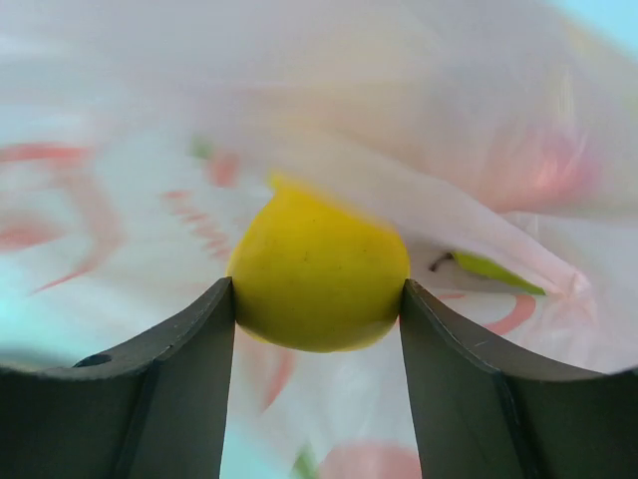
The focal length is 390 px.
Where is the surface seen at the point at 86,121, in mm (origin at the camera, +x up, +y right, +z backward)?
(93, -182, -295)

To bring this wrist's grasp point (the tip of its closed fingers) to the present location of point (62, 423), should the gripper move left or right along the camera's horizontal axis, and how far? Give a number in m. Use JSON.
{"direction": "left", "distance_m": 0.034}

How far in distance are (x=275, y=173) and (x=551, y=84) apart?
21.9 cm

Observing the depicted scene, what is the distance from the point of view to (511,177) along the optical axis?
28.8 cm

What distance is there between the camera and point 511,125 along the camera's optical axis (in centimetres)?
29.0

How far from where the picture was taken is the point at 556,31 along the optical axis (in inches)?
11.56

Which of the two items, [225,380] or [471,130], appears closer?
[225,380]

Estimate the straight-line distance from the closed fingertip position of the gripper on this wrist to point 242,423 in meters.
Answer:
0.19

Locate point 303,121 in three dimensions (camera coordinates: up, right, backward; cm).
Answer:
(9.1, -1.5, -29.2)

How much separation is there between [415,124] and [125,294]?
0.25 meters

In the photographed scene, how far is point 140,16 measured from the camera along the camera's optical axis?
0.974ft

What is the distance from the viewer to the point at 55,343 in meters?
0.29

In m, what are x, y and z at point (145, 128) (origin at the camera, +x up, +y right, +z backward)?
(0.087, -0.136, -0.294)

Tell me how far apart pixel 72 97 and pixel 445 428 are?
339mm

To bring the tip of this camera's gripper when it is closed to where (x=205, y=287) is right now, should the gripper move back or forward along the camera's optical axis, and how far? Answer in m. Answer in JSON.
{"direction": "forward", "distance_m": 0.141}

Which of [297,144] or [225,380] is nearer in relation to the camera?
[225,380]

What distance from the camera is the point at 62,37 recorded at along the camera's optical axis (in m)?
0.30

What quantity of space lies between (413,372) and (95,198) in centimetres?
27.3

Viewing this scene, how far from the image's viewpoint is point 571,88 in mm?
291

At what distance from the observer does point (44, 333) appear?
0.29 meters

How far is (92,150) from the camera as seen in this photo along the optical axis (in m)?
0.29

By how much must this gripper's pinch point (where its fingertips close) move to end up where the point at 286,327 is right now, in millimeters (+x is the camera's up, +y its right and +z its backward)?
(-12, -11, 17)

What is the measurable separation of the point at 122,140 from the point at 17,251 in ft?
0.38

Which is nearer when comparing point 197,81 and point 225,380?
point 225,380

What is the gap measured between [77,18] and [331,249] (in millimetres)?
310
